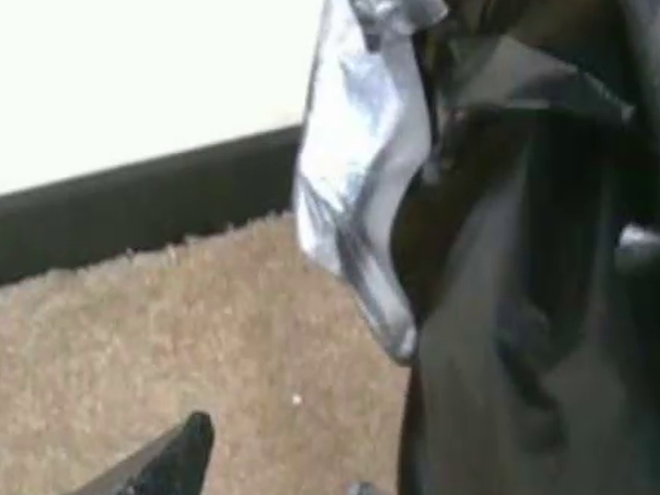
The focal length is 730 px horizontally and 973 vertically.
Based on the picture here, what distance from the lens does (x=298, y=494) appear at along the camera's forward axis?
442 mm

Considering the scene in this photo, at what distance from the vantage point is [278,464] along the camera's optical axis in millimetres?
452

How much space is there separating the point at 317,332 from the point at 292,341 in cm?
1.8

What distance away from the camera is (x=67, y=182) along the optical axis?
19.51 inches

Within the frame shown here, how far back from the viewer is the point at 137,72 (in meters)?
0.462

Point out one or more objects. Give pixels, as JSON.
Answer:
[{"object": "hanging trash bag", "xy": [538, 418]}]

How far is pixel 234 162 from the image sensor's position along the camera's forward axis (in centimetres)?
51.8

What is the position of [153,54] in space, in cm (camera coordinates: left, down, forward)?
(10.0, -8.3, 45.7)

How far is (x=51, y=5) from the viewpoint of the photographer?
1.391 ft

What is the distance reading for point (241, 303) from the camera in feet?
1.686

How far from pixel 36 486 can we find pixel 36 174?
14.4 cm

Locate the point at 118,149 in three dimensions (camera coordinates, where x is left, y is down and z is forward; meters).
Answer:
(0.131, -0.044, 0.492)

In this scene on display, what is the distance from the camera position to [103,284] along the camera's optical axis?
1.726 feet

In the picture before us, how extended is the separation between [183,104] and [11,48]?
96 millimetres

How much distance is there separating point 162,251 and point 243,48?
0.438ft
